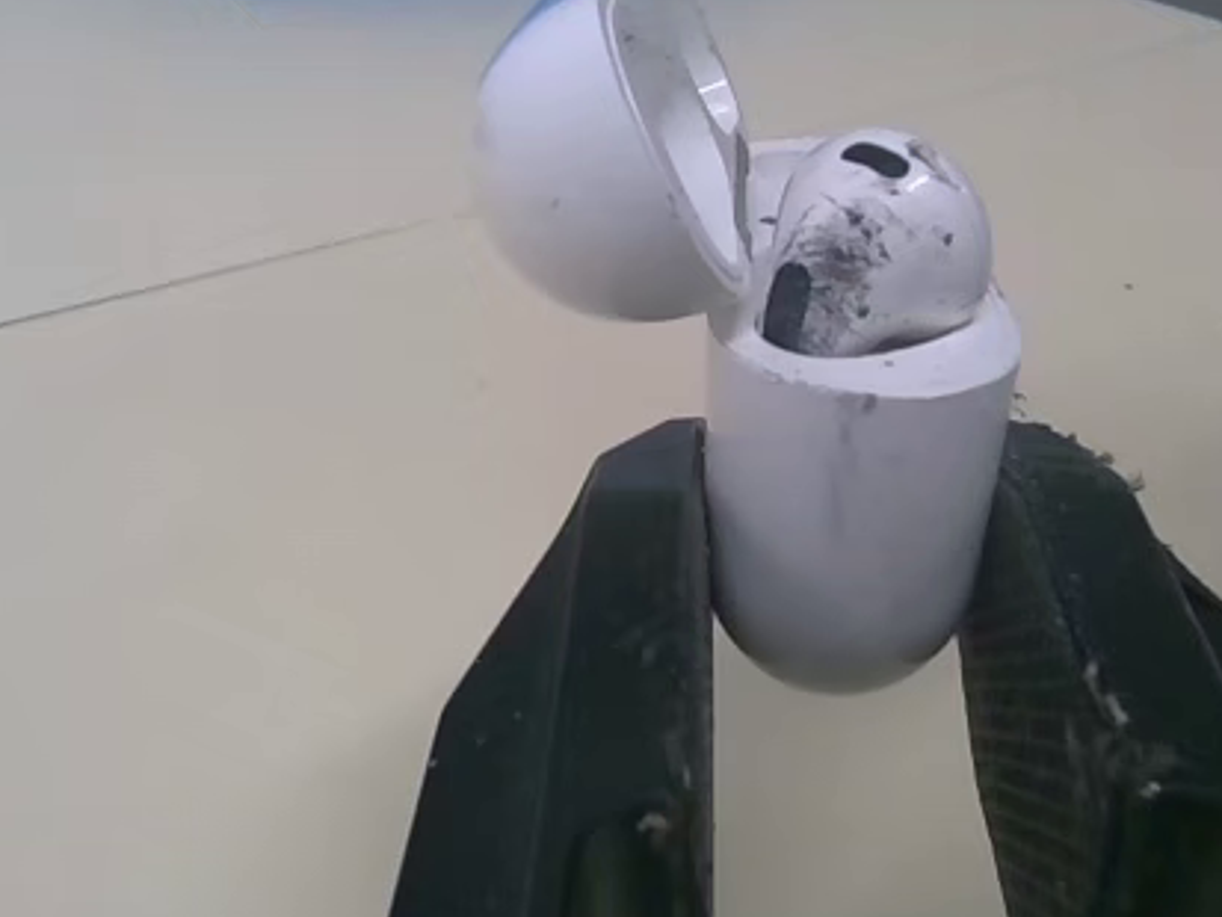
To find the lid at pixel <608, 152> in the image after spotting the earbud at pixel <886, 235>, should I look right or left? Left.
Suppose a calibration error shifted a marker from the earbud at pixel <886, 235> to the lid at pixel <608, 152>. In which direction is the shift, right or left? Left.
